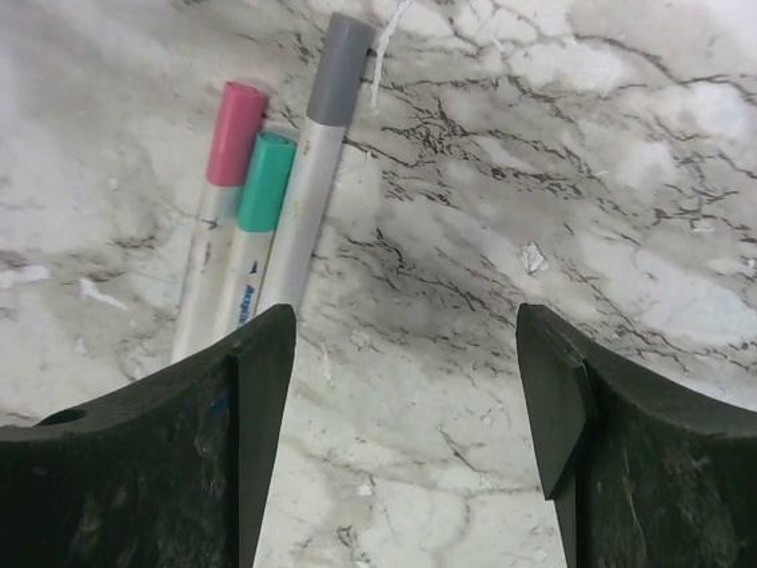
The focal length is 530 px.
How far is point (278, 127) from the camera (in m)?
0.165
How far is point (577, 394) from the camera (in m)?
0.092
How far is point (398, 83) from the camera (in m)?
0.159
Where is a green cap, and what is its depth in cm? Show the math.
Pixel: (274, 153)
Opposite edges: (253, 232), (278, 134)
Apparent size = √((278 − 253)² + (232 − 134)²) = 101 px
True size ≈ 3.2 cm
Depth = focal length × true size ÷ apparent size = 530 × 3.2 ÷ 101 = 16.8 cm
